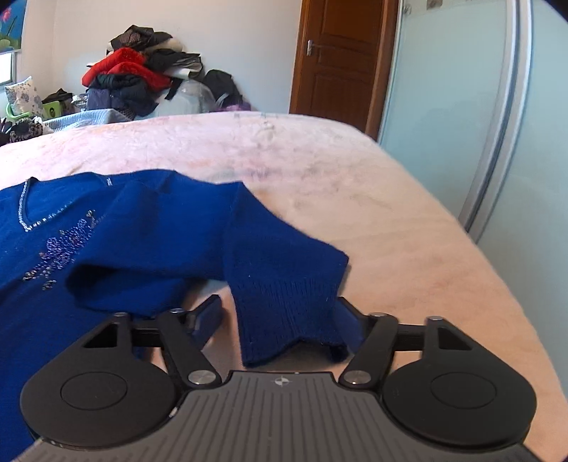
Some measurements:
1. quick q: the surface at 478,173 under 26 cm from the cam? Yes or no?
No.
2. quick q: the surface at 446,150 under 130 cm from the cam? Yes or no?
Yes.
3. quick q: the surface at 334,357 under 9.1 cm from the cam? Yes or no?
No.
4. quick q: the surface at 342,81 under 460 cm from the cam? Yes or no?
Yes.
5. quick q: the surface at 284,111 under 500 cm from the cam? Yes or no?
Yes.
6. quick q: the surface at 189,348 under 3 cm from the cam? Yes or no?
No.
